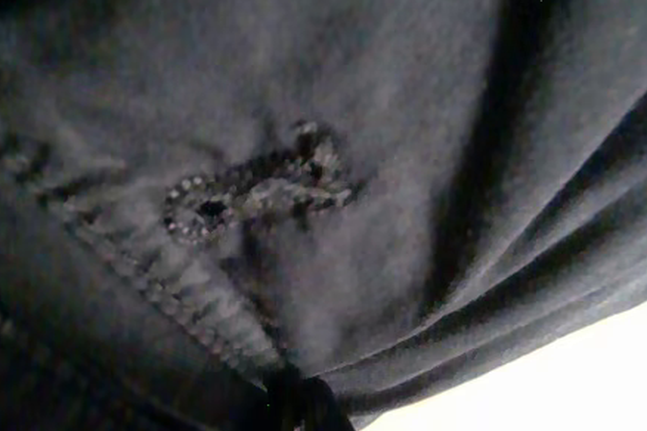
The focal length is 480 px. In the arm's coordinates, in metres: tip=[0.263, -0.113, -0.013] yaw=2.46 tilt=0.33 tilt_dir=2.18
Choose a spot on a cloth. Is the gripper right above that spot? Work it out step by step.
Cloth: pixel (315, 163)
Going straight down, the gripper lands at: (284, 376)
Error right in the image ≈ 0.006 m
Error up in the image ≈ 0.048 m
Image right, in the arm's axes = (cos(yaw), sin(yaw)) = (cos(2.46), sin(2.46)) = (-0.777, 0.630)
Image up, in the arm's axes = (-sin(yaw), cos(yaw)) = (-0.630, -0.777)
Move = error right × image right + error up × image up = 0.006 × (-0.777, 0.630) + 0.048 × (-0.630, -0.777) = (-0.035, -0.034) m
New position = tip + move = (0.263, -0.113) + (-0.035, -0.034) = (0.228, -0.147) m
Distance to move = √((-0.035)² + (-0.034)²) = 0.049 m
Lined up (within 0.02 m)? 0.049 ≥ 0.02, so no
